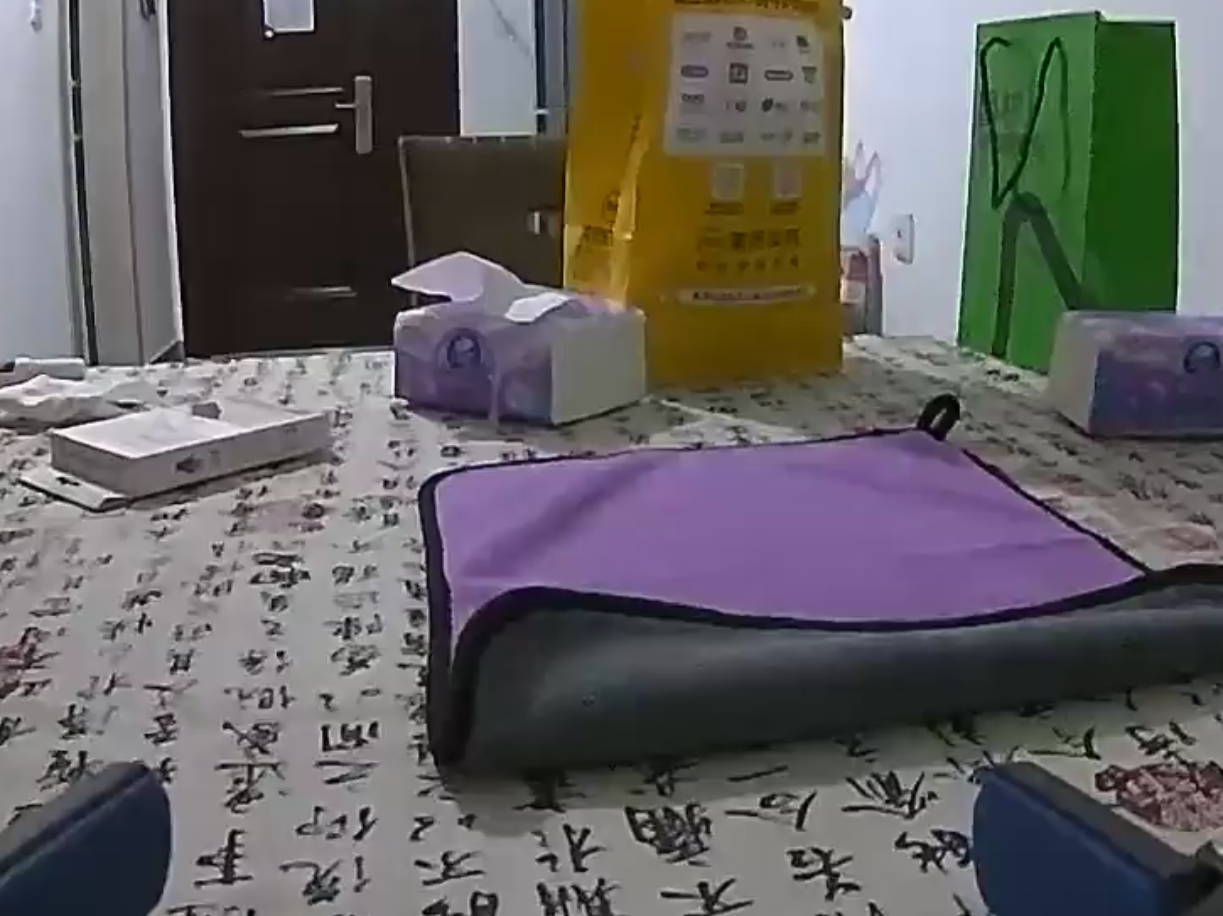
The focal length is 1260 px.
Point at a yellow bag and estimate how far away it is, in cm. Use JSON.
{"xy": [709, 44], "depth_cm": 77.8}
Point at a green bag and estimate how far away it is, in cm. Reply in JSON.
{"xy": [1073, 181], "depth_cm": 84.1}
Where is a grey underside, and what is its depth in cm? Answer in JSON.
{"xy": [567, 692], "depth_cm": 35.2}
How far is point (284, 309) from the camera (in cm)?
498.4
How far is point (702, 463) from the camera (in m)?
0.646
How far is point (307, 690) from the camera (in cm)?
40.3
